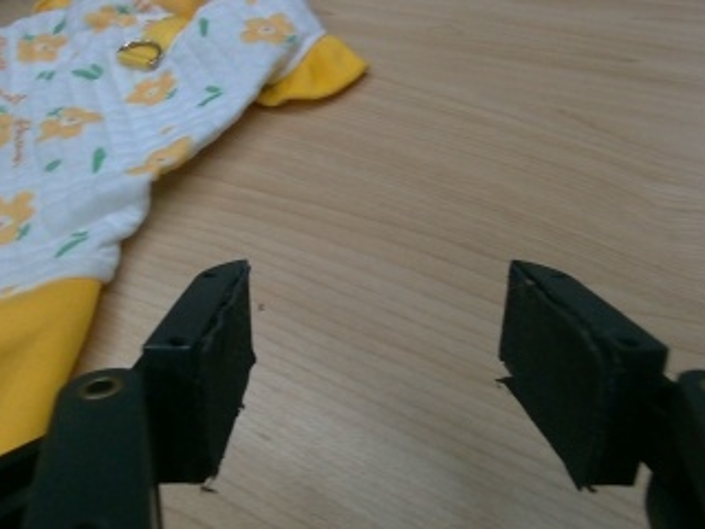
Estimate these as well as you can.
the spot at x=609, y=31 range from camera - 11 inches
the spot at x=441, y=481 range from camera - 5 inches
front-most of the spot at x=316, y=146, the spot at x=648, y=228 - The spot at x=648, y=228
